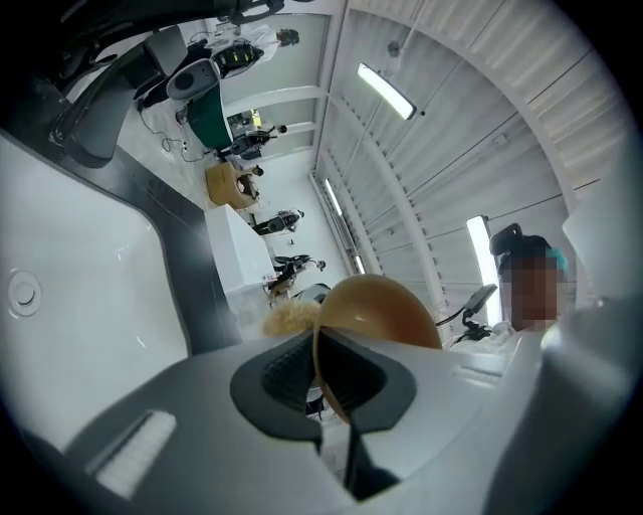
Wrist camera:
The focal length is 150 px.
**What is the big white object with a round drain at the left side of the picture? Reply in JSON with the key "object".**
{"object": "sink"}

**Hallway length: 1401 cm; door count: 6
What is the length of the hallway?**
1401 cm

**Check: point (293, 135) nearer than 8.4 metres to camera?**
yes

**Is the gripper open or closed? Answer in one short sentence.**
The gripper is closed on the rim of a tan bowl.

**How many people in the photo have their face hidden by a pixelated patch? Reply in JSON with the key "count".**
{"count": 1}

